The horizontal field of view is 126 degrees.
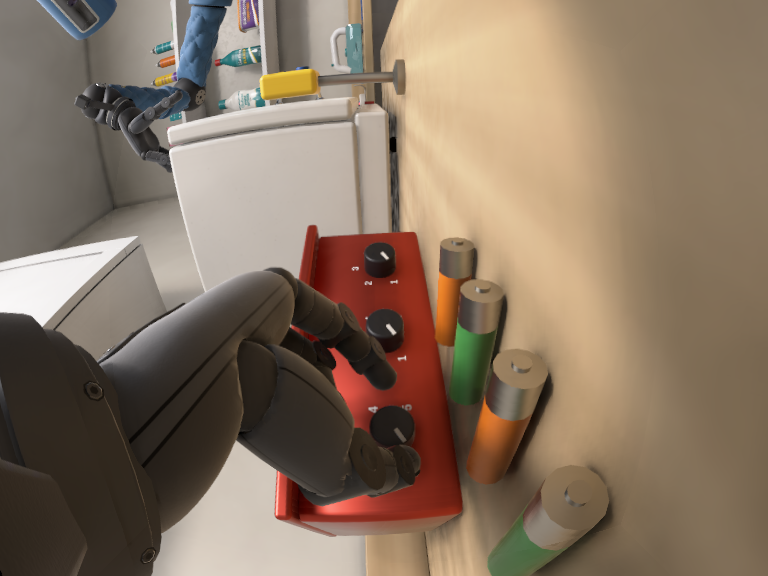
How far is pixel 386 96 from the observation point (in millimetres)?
627

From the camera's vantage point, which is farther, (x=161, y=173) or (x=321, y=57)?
(x=161, y=173)

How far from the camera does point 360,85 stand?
1380mm

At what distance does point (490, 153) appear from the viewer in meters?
0.11

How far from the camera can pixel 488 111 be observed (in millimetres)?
104

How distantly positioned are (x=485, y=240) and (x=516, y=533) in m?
0.10

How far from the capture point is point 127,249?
57.6 centimetres

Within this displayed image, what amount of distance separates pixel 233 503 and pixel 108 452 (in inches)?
17.88

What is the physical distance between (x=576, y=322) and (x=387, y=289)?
0.21 m

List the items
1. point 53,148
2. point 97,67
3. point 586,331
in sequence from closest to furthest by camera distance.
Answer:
point 586,331 → point 53,148 → point 97,67

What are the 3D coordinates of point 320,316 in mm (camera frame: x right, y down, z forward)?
(-28, 12, 150)

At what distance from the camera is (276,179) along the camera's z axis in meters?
0.46

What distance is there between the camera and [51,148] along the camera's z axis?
3.701 feet

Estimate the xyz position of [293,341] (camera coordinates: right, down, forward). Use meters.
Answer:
(-0.042, 0.025, 0.156)

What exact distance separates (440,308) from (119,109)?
65.3 cm

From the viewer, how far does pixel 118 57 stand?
1.27m

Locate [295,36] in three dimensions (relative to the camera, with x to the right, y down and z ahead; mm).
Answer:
(-435, -1237, 1377)

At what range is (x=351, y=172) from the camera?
46.4 cm

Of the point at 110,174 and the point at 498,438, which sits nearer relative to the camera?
the point at 498,438

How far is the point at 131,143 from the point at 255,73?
4.311 ft

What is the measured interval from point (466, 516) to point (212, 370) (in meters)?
0.16

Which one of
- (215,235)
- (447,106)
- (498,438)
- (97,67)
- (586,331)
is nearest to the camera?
(586,331)

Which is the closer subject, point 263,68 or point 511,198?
point 511,198
